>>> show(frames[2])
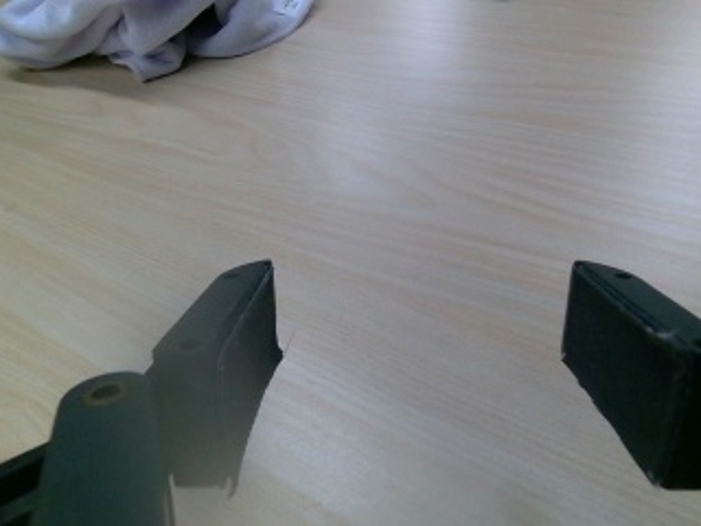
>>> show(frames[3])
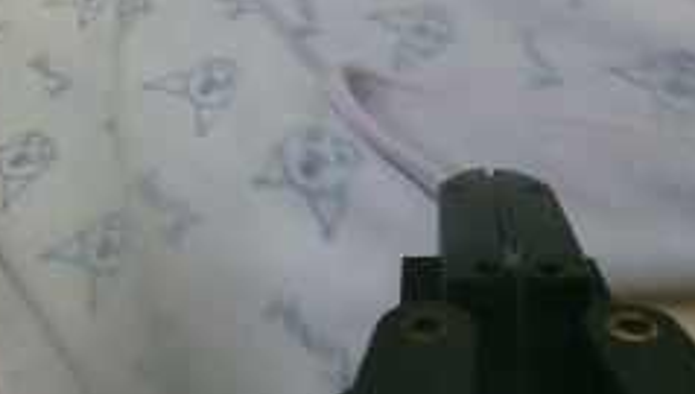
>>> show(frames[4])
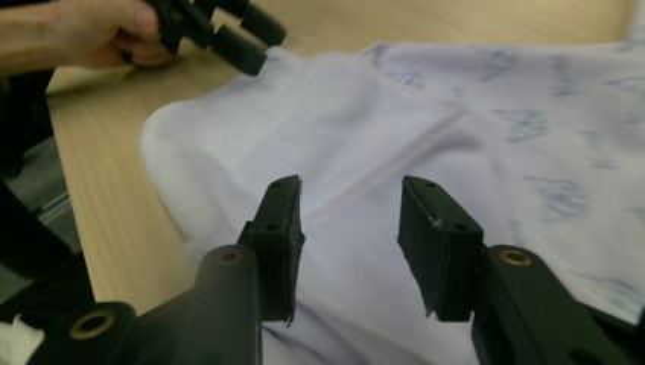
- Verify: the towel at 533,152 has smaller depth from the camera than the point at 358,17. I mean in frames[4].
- yes
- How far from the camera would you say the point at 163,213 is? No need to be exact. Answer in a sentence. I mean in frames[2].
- The camera sees the point at 163,213 at a depth of 241mm.
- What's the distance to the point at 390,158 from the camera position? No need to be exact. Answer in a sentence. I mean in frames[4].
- The point at 390,158 is at a depth of 206mm.
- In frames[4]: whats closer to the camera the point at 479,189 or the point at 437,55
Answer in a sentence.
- Out of the point at 479,189 and the point at 437,55, closest to the camera is the point at 479,189.
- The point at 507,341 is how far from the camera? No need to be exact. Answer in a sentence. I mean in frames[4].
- The point at 507,341 has a depth from the camera of 62mm.
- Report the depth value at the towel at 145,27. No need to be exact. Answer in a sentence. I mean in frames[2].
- The camera is separated from the towel at 145,27 by 326mm.
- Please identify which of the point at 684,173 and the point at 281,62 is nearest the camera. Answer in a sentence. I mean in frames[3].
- Of the point at 684,173 and the point at 281,62, the one in front from the camera's view is the point at 684,173.
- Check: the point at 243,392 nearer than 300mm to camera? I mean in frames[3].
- yes
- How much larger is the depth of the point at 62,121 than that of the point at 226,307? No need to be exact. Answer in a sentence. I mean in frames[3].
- The depth of the point at 62,121 exceeds that of the point at 226,307 by 55mm.
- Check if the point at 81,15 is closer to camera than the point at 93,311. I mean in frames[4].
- no
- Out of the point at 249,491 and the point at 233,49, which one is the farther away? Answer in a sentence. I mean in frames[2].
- Measured from the camera, the farther of the point at 249,491 and the point at 233,49 is the point at 233,49.
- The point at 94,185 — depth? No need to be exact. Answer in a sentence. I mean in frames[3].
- The point at 94,185 sits 201mm from the camera.
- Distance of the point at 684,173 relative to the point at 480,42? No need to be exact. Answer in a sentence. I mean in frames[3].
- The distance separating the point at 480,42 and the point at 684,173 is roughly 75mm.
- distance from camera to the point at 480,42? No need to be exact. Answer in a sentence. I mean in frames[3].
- The distance from the camera to the point at 480,42 is 195mm.
